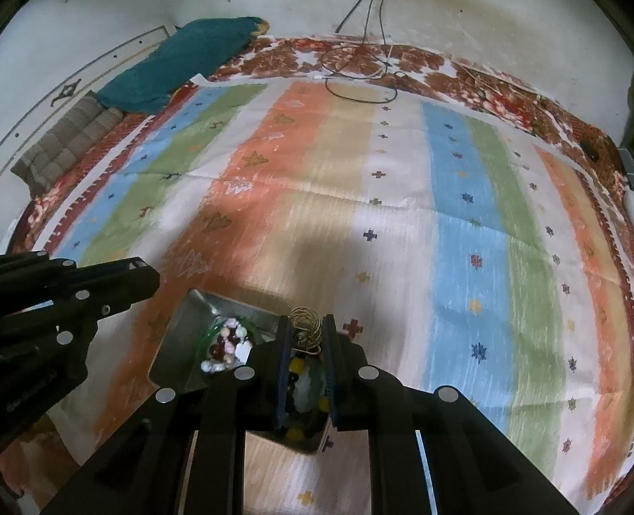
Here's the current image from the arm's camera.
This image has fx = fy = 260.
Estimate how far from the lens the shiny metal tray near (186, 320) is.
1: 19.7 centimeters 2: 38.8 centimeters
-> 1
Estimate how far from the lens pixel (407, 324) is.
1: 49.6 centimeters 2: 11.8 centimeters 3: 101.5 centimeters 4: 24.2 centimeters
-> 4
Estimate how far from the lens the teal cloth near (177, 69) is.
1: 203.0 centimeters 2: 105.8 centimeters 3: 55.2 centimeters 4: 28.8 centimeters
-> 3
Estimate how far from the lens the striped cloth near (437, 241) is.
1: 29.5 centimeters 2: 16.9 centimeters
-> 1
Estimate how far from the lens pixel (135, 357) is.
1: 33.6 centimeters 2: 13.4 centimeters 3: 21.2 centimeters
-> 3
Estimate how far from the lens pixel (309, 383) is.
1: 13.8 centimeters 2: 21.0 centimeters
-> 2
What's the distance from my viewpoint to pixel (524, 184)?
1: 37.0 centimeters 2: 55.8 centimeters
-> 1
